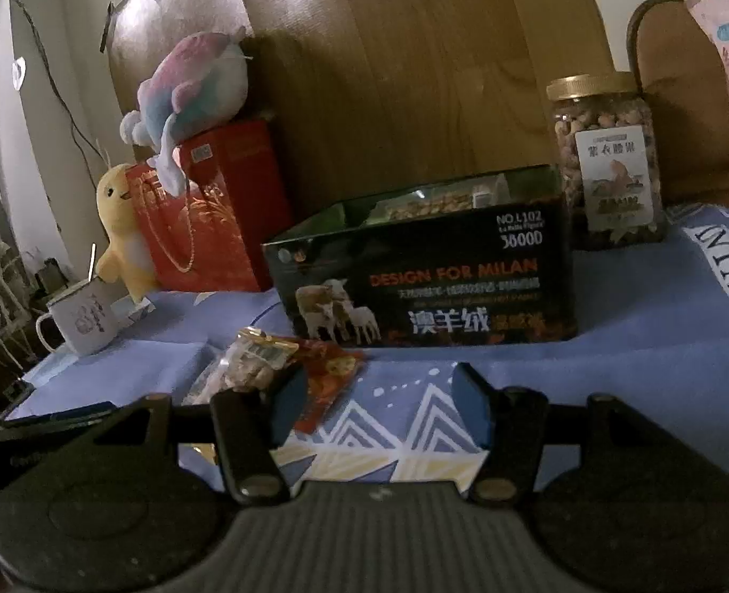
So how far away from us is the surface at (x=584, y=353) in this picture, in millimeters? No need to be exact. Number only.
190
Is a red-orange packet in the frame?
Yes.
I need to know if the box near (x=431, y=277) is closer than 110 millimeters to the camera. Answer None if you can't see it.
No.
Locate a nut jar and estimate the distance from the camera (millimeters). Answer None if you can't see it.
(x=605, y=159), 268 millimeters
